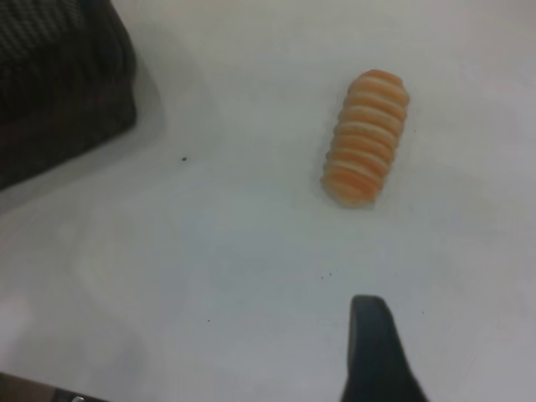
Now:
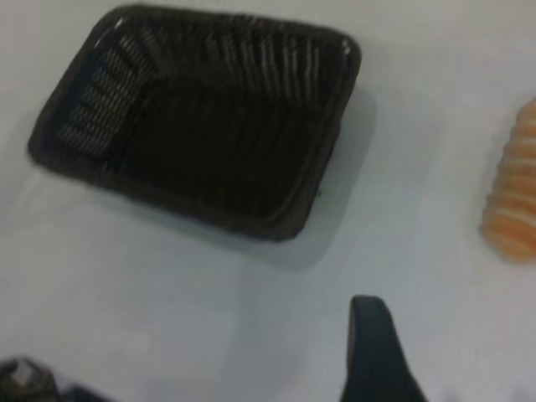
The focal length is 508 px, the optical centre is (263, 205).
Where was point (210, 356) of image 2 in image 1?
[80, 313]
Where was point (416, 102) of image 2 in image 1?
[268, 79]
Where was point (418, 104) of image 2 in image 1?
[269, 80]
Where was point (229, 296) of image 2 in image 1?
[99, 256]
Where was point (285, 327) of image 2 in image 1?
[155, 278]
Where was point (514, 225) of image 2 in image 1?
[347, 173]
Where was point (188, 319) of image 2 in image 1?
[55, 281]
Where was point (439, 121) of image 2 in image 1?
[287, 95]
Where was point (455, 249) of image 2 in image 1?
[302, 200]
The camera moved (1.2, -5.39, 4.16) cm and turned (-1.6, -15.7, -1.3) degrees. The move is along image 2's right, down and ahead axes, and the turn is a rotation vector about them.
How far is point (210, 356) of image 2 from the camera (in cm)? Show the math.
Same point in image 1: (80, 313)
Lens distortion: small
Without the rotation = (80, 313) rotated by (1.6, 15.7, 1.3) degrees = (225, 290)
Shift in y = 290 − 356 = -66 px
Pixels from centre = 290 − 205 = 85 px
Depth = (focal length × move down − pixels from centre × move ahead) / shift = (508 × (-5.39) − 85 × 4.16) / (-66) = (-2738.12 − 353.6) / (-66) = -3091.72 / (-66) = 46.8 cm
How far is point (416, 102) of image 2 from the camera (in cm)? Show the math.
Same point in image 1: (268, 79)
Lens distortion: small
Without the rotation = (268, 79) rotated by (1.6, 15.7, 1.3) degrees = (415, 60)
Shift in y = 60 − 102 = -42 px
Pixels from centre = 60 − 205 = -145 px
Depth = (focal length × move down − pixels from centre × move ahead) / shift = (508 × (-5.39) − (-145) × 4.16) / (-42) = (-2738.12 − (-603.2)) / (-42) = -2134.92 / (-42) = 50.8 cm
